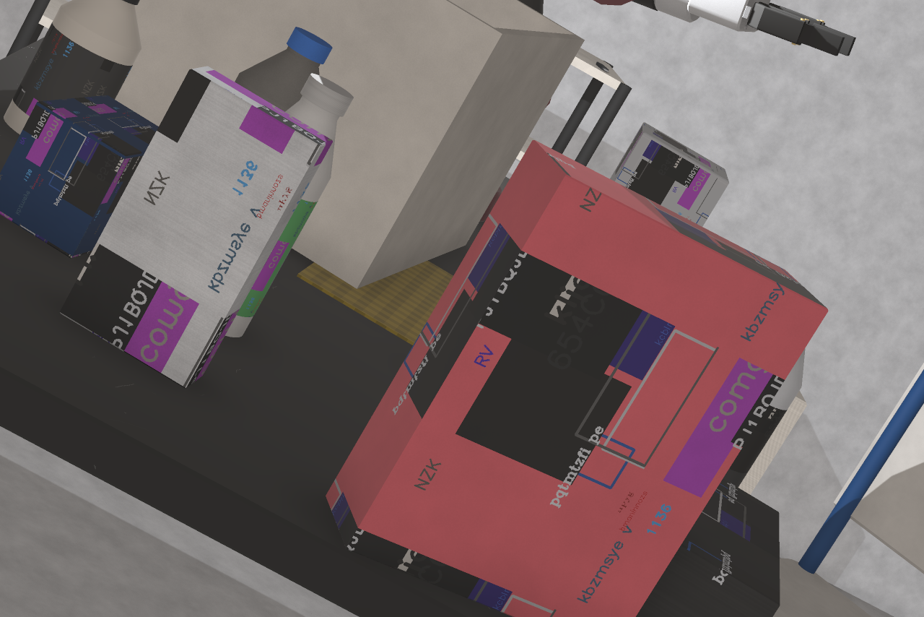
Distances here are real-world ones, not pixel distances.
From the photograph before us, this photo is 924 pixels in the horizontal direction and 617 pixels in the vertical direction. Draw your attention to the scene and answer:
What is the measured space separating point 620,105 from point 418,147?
6.123ft

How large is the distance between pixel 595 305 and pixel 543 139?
3605 mm

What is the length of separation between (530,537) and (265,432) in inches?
6.71

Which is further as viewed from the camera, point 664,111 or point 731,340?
point 664,111

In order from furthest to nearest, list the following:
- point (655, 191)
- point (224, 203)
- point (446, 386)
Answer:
1. point (655, 191)
2. point (224, 203)
3. point (446, 386)

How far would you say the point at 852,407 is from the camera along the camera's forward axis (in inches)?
190.32

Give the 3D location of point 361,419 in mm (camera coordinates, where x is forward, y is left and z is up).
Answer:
(1246, 62, -68)

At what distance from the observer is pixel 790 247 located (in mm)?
4711

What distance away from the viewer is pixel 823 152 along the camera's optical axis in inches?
183.19

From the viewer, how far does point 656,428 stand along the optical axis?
105.2 cm

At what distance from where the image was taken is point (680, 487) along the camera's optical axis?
1.069 m

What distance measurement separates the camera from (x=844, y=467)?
15.997ft

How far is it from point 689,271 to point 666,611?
0.662ft

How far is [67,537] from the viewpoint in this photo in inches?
114.53

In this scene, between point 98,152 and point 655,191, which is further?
point 655,191

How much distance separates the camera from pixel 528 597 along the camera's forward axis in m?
1.071

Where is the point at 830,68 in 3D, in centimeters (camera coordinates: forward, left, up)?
(459.9, -83.7, 54.3)
